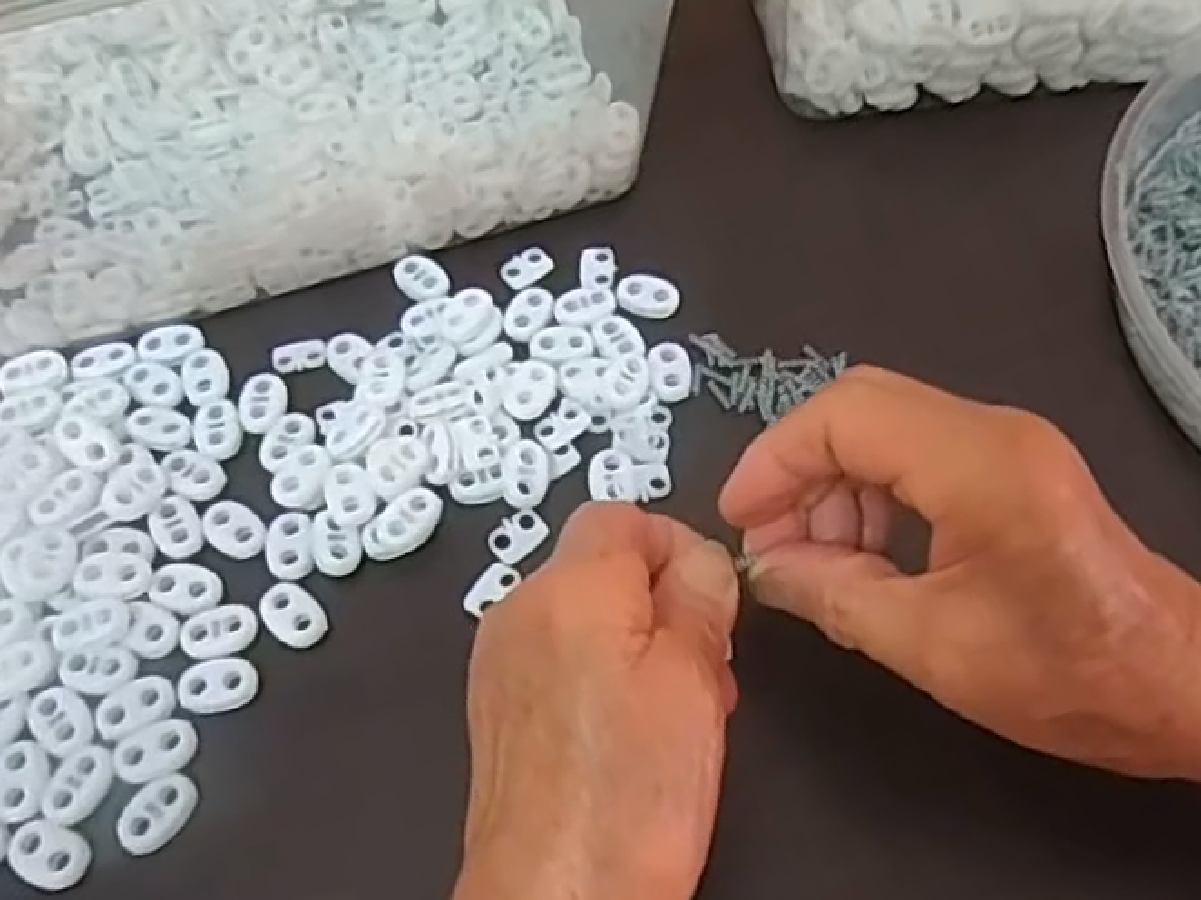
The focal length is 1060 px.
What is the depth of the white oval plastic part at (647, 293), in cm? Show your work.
Endpoints: (615, 296), (680, 296)
Physical size ≈ 2.3 cm
Apparent size = 680 - 615 = 65 px
Depth = focal length · physical size / apparent size = 1060 · 2.3 / 65 = 37.5 cm
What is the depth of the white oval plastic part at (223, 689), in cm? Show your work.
Endpoints: (176, 692), (259, 679)
Physical size ≈ 2.5 cm
Apparent size = √((259 - 176)² + (692 - 679)²) = 84 px
Depth = focal length · physical size / apparent size = 1060 · 2.5 / 84 = 31.5 cm
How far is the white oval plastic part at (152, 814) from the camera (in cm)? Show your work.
Endpoints: (190, 778), (123, 849)
Physical size ≈ 2.7 cm
Apparent size = √((190 - 123)² + (849 - 778)²) = 98 px
Depth = focal length · physical size / apparent size = 1060 · 2.7 / 98 = 29.2 cm
